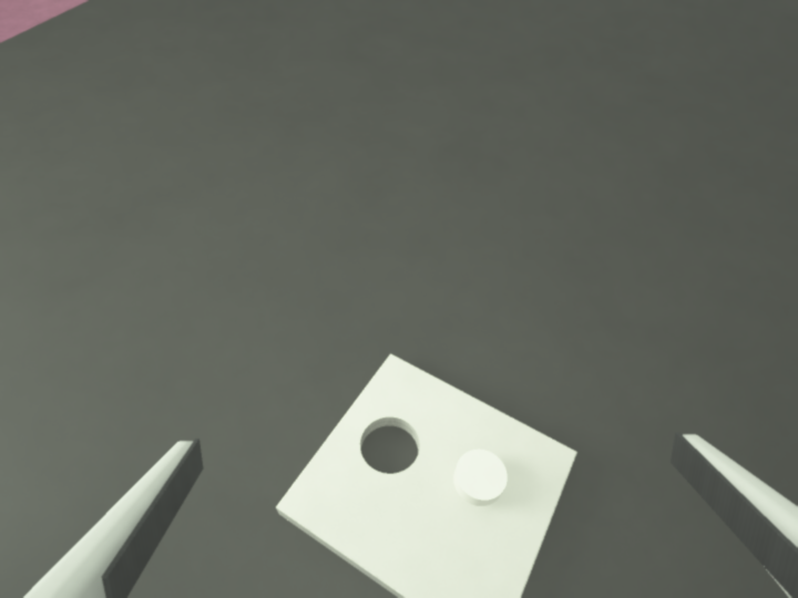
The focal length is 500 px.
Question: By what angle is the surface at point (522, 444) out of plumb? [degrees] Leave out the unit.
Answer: 90

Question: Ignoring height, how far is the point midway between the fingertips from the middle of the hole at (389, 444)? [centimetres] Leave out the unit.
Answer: 5

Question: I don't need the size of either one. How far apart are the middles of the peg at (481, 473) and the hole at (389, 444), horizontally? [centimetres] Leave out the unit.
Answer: 4

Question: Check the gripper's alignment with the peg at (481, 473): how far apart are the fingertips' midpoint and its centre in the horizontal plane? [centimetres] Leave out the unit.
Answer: 4

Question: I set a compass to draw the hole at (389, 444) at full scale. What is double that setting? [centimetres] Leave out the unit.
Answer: 3

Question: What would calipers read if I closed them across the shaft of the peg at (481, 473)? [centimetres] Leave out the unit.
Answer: 2

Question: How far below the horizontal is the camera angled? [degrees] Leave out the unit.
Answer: 50

